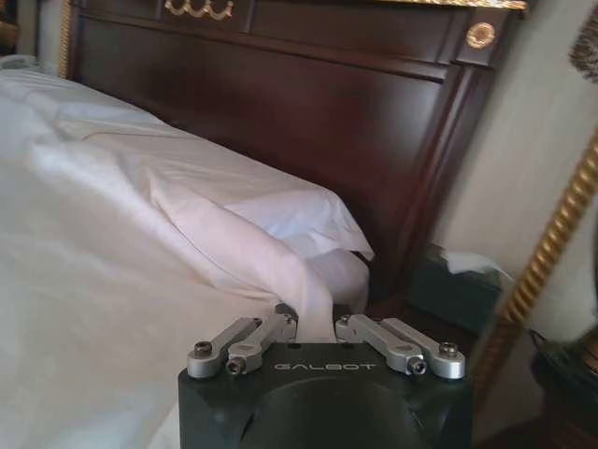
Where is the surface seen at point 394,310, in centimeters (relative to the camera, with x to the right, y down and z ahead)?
(15.4, 12.7, 56.2)

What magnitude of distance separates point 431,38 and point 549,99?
259mm

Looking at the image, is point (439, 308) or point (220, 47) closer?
point (439, 308)

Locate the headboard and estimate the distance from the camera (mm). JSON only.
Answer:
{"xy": [280, 103], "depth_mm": 1022}

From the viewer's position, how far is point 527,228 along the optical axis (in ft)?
2.42

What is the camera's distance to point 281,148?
1.04 metres

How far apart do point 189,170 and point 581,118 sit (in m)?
0.73

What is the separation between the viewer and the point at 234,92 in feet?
3.70

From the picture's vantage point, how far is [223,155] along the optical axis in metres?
0.90

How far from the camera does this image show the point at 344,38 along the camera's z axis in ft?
2.90

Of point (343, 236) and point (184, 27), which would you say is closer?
point (343, 236)

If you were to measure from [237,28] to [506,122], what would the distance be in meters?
0.79

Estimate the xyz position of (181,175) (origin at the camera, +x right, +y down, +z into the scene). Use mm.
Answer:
(-199, -92, 647)

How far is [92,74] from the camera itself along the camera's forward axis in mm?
1672

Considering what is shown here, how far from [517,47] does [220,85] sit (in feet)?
2.67

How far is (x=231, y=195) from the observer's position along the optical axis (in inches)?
23.60

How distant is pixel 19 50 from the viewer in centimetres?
204.8
